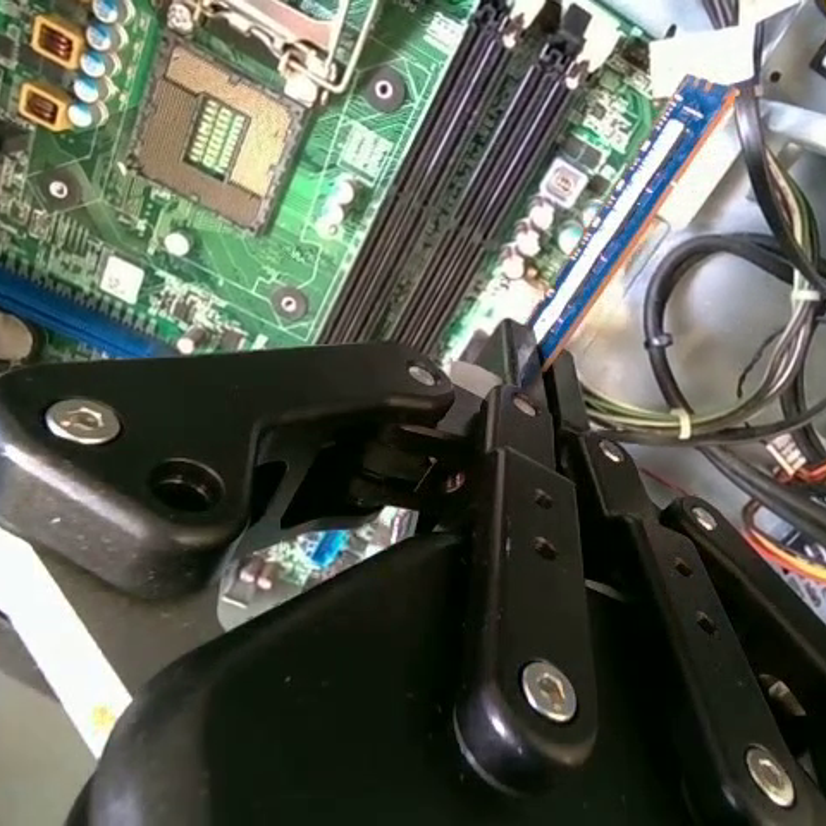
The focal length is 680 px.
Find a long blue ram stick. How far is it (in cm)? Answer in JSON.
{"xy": [697, 107], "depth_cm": 13.9}
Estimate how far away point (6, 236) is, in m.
0.218
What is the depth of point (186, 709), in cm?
5.3
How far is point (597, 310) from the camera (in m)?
0.243
